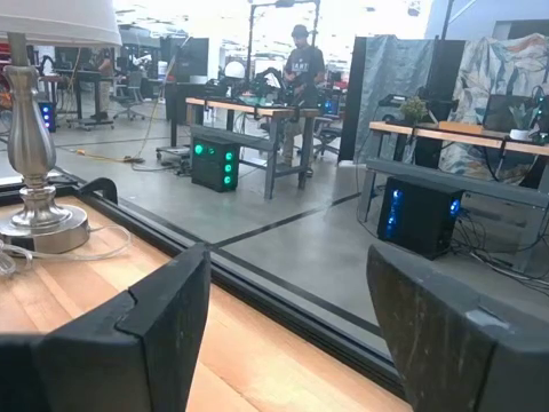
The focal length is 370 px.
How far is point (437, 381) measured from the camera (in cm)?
7.1

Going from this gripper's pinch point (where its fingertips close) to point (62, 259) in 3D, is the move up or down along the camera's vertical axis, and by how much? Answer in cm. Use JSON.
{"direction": "down", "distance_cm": 5.3}

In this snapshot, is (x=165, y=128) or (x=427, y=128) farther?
(x=165, y=128)

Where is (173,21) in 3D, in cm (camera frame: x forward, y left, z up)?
(470.1, 131.7, 239.4)

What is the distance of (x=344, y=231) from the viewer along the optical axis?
3.049 meters

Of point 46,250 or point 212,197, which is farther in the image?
point 212,197

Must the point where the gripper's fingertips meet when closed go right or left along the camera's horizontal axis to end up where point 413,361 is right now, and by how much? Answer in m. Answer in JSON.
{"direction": "right", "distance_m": 0.026}

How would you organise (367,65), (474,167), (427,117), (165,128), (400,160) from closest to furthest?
1. (427,117)
2. (474,167)
3. (400,160)
4. (367,65)
5. (165,128)

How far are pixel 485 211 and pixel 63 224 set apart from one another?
391.8cm

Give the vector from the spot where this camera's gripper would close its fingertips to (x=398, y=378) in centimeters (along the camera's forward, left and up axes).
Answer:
(20.8, -10.1, -12.6)

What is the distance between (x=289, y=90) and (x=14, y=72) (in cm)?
328.3

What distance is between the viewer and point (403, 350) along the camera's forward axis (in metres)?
0.084

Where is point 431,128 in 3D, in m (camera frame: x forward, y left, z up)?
(2.247, -0.926, 0.457)

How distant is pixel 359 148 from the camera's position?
162.03 inches

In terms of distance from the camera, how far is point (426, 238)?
2.760 metres

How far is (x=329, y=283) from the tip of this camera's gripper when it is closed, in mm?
2199

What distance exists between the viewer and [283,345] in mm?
366

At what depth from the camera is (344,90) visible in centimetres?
422.0

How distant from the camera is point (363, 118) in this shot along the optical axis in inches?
158.71

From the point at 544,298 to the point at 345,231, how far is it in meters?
1.329

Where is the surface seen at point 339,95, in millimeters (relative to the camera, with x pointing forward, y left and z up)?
(4234, -721, 1247)

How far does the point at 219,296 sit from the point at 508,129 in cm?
234.0

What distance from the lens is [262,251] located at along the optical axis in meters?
2.569

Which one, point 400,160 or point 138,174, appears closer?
point 400,160

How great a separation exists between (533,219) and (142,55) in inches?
188.36

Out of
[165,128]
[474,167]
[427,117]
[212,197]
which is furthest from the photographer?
[165,128]

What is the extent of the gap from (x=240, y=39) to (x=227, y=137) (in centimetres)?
144.3
